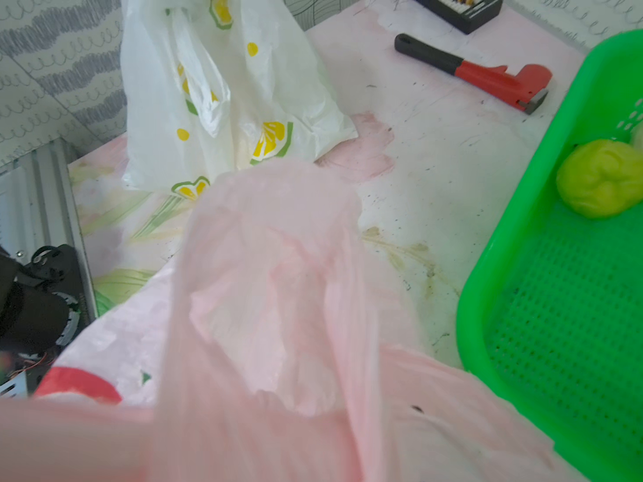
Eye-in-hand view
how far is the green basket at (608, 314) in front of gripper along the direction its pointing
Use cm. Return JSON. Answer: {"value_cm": 16.5}
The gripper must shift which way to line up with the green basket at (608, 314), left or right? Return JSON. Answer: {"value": "right"}
